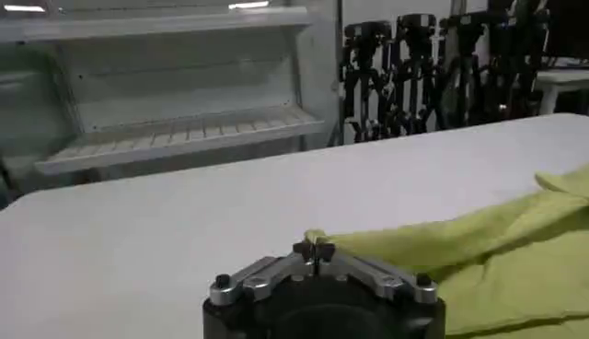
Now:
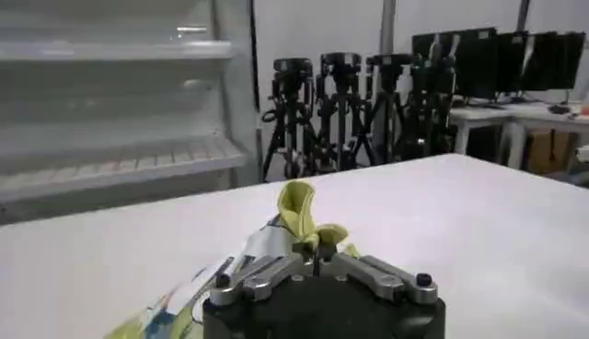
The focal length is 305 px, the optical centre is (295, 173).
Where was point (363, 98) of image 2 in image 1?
[435, 63]
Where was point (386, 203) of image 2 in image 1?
[503, 158]
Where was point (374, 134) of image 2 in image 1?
[446, 100]
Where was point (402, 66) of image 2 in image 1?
[483, 26]
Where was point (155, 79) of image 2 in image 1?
[230, 50]
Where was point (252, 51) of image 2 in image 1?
[338, 12]
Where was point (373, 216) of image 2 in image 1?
[495, 169]
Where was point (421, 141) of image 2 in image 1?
[502, 107]
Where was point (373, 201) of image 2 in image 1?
[487, 156]
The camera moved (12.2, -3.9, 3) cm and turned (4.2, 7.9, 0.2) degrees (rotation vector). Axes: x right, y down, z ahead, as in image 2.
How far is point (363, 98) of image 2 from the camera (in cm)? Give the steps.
Same point in image 1: (435, 63)
Lens distortion: small
Corrected for the turn = (435, 63) rotated by (-4.2, -7.9, -0.2) degrees = (384, 92)
Parallax in x = 384 - 363 = 21 px
Pixels from centre = 384 - 295 = 89 px
Depth = (focal length × move right - pixels from centre × move ahead) / parallax = (305 × 12.2 - 89 × 3) / 21 = (3721 - 267) / 21 = 3454 / 21 = 164.5 cm
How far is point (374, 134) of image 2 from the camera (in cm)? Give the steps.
Same point in image 1: (446, 100)
Lens distortion: small
Corrected for the turn = (446, 100) rotated by (-4.2, -7.9, -0.2) degrees = (395, 126)
Parallax in x = 395 - 374 = 21 px
Pixels from centre = 395 - 295 = 100 px
Depth = (focal length × move right - pixels from centre × move ahead) / parallax = (305 × 12.2 - 100 × 3) / 21 = (3721 - 300) / 21 = 3421 / 21 = 162.9 cm
